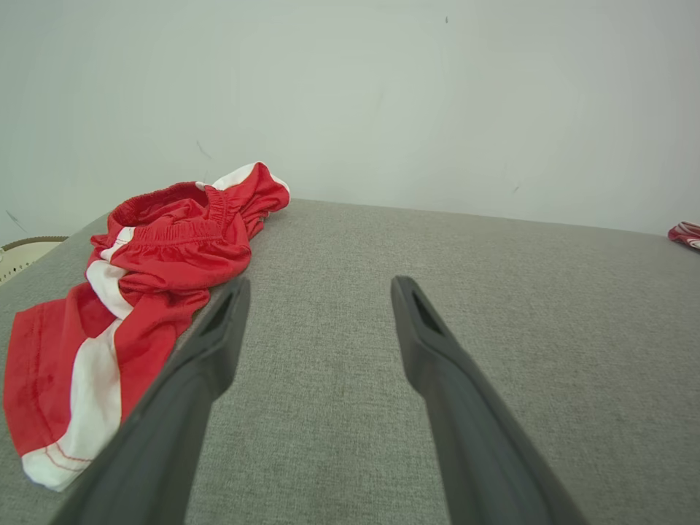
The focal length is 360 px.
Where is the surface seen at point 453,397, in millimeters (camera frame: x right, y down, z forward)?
(20, 26, 71)

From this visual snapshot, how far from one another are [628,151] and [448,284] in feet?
1.680

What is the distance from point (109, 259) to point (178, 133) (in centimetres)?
40.0

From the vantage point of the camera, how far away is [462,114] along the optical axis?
0.573 m

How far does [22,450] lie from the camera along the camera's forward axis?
6.09 inches

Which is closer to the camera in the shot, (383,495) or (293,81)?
(383,495)

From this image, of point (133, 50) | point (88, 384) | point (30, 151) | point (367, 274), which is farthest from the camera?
point (30, 151)

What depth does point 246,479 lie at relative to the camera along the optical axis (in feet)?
0.570

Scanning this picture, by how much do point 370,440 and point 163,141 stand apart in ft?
1.988

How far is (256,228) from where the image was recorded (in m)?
0.360

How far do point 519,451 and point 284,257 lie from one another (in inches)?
11.05

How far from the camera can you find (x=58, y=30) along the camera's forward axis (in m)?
0.498

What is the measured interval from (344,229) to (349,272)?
88mm

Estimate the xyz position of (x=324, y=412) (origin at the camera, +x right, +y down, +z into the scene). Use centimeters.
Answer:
(-1.6, 8.7, 20.6)

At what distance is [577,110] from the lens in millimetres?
571

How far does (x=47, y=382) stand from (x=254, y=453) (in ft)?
0.434

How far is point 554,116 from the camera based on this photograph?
0.575m

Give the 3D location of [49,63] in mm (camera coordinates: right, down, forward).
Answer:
(-510, -340, 520)

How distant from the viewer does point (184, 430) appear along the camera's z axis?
2.48 inches

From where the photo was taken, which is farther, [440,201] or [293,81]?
[440,201]

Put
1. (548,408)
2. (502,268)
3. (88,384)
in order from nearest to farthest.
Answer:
(88,384)
(548,408)
(502,268)

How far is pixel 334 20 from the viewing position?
0.508 m

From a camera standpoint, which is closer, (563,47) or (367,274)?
(367,274)
